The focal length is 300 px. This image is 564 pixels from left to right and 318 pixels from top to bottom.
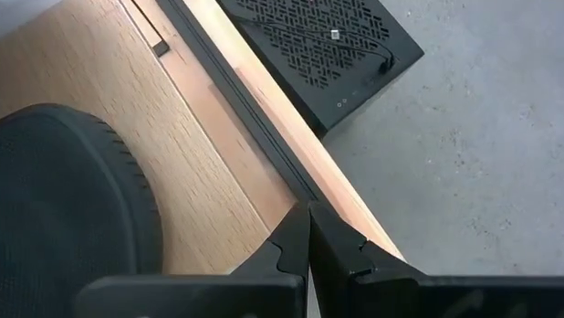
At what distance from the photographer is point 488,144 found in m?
1.109

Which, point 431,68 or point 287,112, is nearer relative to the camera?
point 287,112

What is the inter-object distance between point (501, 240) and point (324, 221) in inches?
50.60

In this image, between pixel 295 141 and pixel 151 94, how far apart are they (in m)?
0.140

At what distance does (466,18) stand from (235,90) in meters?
1.284

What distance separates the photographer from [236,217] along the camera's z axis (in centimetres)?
26.3

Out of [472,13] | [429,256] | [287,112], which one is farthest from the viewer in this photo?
[472,13]

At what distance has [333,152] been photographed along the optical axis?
1.090 m

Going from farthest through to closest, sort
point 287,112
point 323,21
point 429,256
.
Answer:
point 429,256, point 323,21, point 287,112

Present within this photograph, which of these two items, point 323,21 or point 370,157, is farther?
point 370,157

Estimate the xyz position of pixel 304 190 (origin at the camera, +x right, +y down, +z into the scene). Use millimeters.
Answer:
(19, 28, 260)

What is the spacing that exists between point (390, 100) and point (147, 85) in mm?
1007

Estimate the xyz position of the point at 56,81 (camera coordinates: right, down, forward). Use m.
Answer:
(-0.213, -0.073, 0.275)

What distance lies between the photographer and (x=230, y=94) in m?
0.267

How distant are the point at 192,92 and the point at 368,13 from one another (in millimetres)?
439

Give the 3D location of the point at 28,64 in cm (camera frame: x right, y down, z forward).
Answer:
(-24.0, -9.0, 27.6)

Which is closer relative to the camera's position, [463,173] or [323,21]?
[323,21]

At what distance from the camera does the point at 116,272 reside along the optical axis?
0.219 m

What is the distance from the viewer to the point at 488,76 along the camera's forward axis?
1142 millimetres

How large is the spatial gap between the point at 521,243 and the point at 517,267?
86mm

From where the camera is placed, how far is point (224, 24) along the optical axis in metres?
0.274

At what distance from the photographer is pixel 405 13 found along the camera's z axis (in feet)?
3.817

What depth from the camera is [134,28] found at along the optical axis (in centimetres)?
27.8
